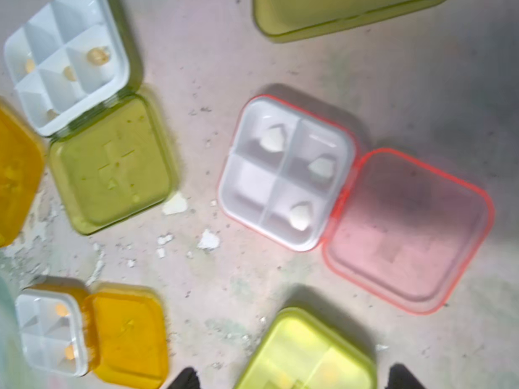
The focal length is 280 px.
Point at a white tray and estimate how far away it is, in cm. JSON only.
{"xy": [73, 25], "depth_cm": 18.1}
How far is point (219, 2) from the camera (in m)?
0.169
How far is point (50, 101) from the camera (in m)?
0.190
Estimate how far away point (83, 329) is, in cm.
22.5
